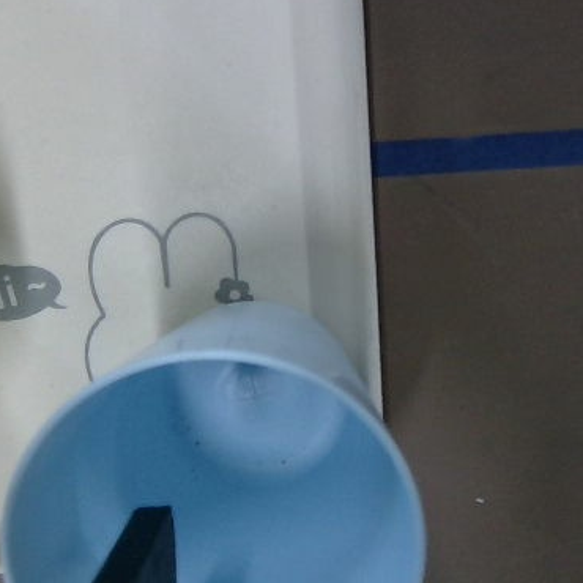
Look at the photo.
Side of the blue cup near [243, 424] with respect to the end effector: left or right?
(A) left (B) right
A
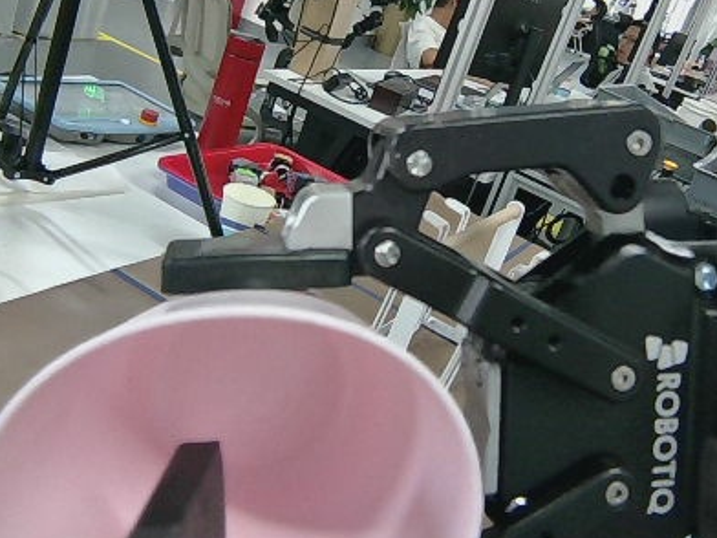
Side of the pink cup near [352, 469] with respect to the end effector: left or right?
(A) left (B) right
A
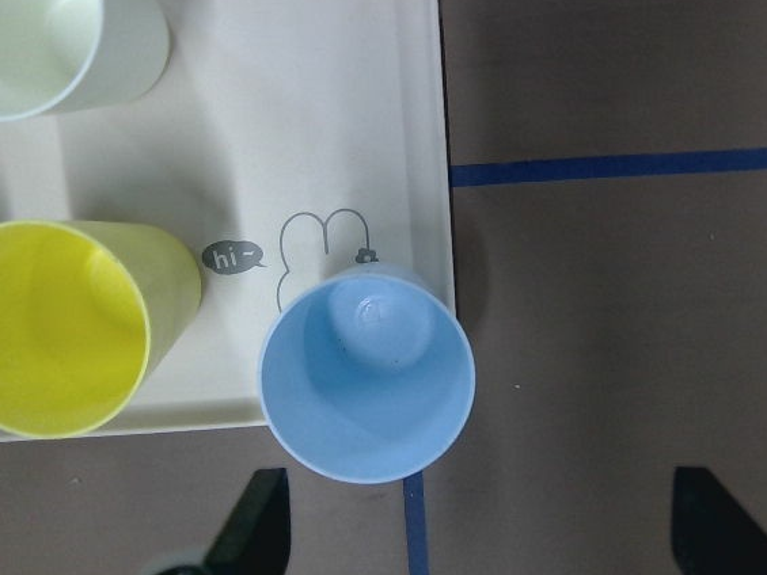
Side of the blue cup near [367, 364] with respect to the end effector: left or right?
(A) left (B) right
A
